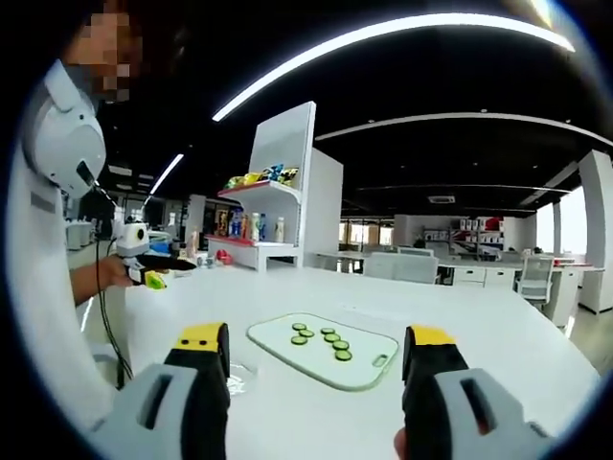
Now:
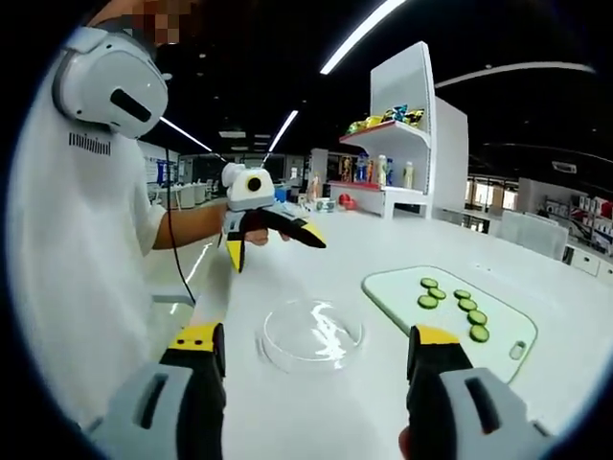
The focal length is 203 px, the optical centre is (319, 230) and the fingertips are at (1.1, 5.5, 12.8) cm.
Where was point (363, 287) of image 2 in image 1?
[248, 335]
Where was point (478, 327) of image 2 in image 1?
[341, 351]
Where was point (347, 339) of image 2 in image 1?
[245, 372]
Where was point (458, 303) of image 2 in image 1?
[324, 337]
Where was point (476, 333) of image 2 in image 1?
[340, 356]
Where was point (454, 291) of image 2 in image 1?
[321, 329]
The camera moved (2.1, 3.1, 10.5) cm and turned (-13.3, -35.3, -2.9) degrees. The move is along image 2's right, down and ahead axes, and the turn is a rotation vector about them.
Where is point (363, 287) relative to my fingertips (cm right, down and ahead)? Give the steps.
In image 1: (248, 335)
Lens distortion: too large to triangulate
Estimated depth ≈ 31.0 cm
Right of the camera ≈ 7.1 cm
Down from the camera ≈ 9.1 cm
From the fingertips = (right, down, depth) - fingertips = (7.1, 9.1, 31.0) - (1.1, 5.5, 12.8) = (6.0, 3.6, 18.2) cm
Between the fingers? no
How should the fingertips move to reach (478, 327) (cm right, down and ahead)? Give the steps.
In image 1: (341, 351)
Lens distortion: too large to triangulate
Estimated depth ≈ 17.5 cm
Right of the camera ≈ 20.3 cm
Down from the camera ≈ 12.3 cm
From the fingertips = (right, down, depth) - fingertips = (20.3, 12.3, 17.5) - (1.1, 5.5, 12.8) = (19.2, 6.8, 4.7) cm
Between the fingers? no
